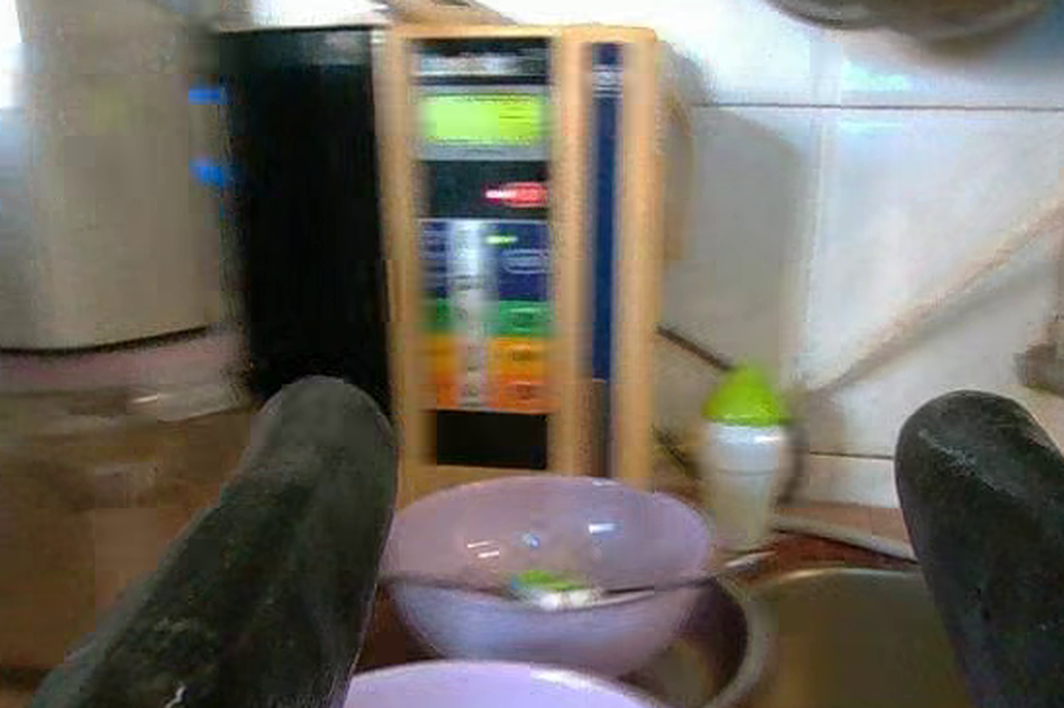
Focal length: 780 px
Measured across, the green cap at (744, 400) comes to 4.0 cm.
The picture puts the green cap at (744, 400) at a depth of 46.0 cm.
